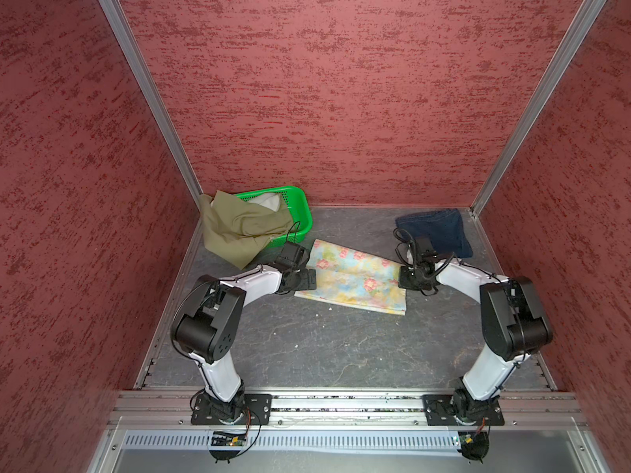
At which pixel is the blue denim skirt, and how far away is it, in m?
(448, 232), 1.110 m
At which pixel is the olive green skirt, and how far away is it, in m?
(236, 229), 1.141 m
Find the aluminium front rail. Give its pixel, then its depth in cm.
(293, 408), 76.6 cm
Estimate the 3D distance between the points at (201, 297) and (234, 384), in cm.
26.0
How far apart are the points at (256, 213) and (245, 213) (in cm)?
4.3
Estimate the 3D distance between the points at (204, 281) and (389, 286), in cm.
63.7
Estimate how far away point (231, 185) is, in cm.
119.4
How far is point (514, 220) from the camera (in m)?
1.041
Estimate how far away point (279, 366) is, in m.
0.828
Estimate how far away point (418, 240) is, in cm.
80.5
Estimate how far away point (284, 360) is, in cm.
83.7
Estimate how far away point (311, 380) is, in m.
0.802
